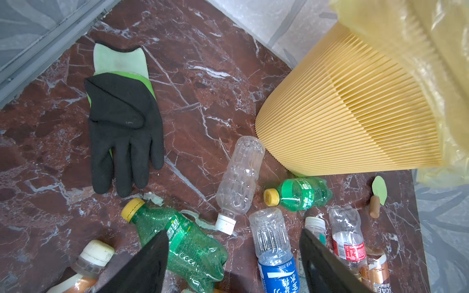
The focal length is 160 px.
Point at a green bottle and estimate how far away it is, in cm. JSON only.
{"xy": [197, 256], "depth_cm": 22.0}
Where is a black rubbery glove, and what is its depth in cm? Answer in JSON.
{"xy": [126, 122], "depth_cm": 25.9}
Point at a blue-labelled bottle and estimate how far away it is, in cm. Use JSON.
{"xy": [277, 267], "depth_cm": 26.4}
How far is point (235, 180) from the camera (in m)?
0.276
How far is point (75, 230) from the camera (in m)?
0.218
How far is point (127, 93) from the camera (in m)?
0.276
